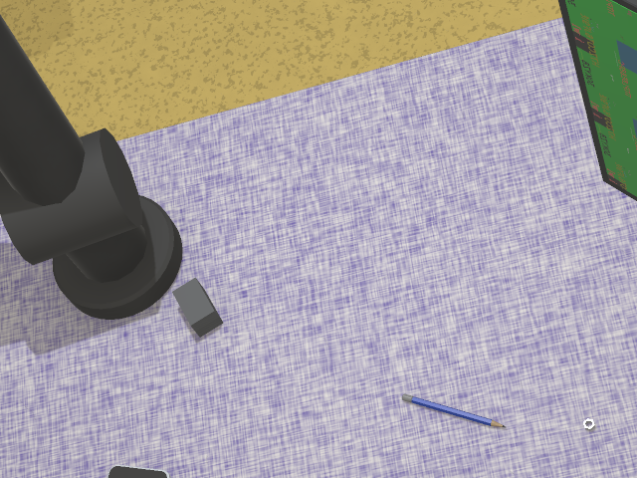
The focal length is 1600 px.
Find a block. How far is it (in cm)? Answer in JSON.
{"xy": [197, 307], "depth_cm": 170.4}
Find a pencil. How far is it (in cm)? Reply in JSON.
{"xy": [451, 410], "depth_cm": 159.1}
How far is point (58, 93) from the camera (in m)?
3.166
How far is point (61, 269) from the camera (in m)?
1.770
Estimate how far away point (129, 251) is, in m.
1.723
